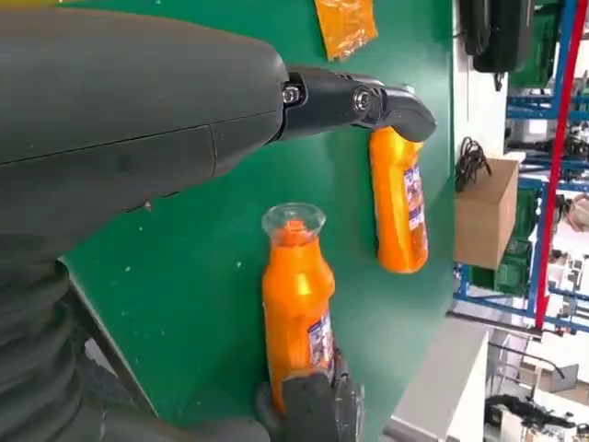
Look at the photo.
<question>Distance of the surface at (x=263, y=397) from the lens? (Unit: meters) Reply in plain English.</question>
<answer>From the lens, the surface at (x=263, y=397) is about 0.449 meters away.</answer>
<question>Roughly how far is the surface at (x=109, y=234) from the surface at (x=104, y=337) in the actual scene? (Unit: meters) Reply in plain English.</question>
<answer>The straight-line distance between the surface at (x=109, y=234) and the surface at (x=104, y=337) is 0.081 meters.</answer>
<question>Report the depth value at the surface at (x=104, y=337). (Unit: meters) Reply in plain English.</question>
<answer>The picture puts the surface at (x=104, y=337) at a depth of 0.320 meters.</answer>
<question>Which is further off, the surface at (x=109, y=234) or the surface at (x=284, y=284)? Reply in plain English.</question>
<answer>Between the surface at (x=109, y=234) and the surface at (x=284, y=284), the one lying at greater depth is the surface at (x=284, y=284).</answer>
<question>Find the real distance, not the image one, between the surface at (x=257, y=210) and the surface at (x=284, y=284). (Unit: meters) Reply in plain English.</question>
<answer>The surface at (x=284, y=284) lies at a distance from the surface at (x=257, y=210) of about 0.089 meters.</answer>
